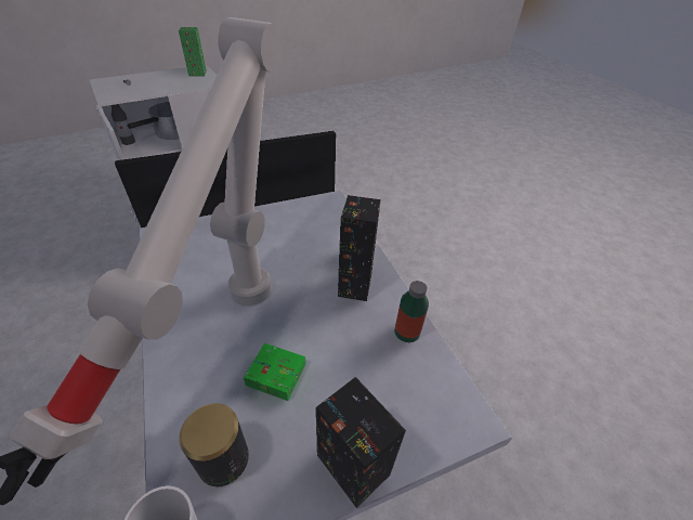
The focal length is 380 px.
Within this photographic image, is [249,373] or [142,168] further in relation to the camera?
[142,168]

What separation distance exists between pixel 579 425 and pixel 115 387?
1816mm

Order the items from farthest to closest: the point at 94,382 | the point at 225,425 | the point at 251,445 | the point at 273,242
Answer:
the point at 273,242, the point at 251,445, the point at 225,425, the point at 94,382

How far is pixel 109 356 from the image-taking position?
414mm

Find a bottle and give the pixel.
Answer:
[412,312]

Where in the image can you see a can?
[214, 444]

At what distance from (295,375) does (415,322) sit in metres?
0.231

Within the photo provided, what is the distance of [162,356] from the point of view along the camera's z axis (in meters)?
0.692

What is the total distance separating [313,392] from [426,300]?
0.252 metres

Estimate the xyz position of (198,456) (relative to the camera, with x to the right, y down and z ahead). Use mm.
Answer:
(-182, 242, 471)

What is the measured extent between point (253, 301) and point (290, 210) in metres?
0.334

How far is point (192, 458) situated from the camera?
1.549 feet

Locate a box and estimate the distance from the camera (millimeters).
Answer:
(275, 372), 648 millimeters

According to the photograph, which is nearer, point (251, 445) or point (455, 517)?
point (251, 445)

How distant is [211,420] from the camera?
0.503 m

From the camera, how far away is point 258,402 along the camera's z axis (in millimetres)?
637

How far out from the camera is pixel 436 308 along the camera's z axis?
1869mm

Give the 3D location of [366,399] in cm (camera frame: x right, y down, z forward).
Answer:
(2.5, 17.5, 48.1)

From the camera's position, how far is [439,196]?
257.9 cm

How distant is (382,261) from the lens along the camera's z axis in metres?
0.898
